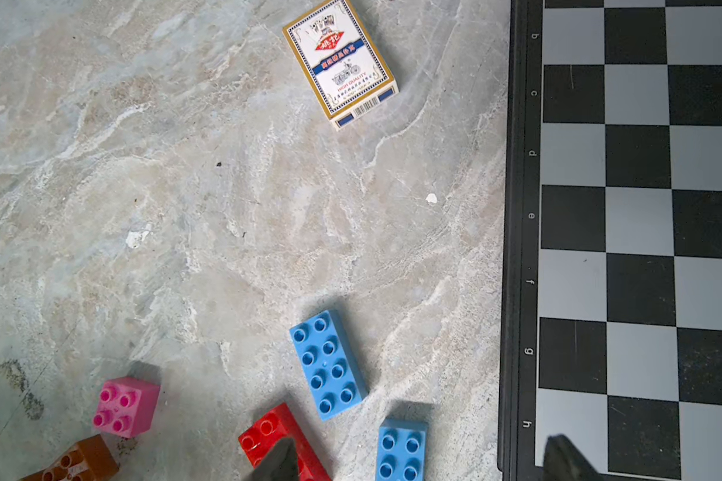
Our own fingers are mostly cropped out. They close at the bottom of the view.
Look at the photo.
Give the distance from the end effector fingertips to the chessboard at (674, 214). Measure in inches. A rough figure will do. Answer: 9 in
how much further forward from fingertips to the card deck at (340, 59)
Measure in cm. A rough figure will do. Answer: 26 cm
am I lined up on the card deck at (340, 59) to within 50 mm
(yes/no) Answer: no
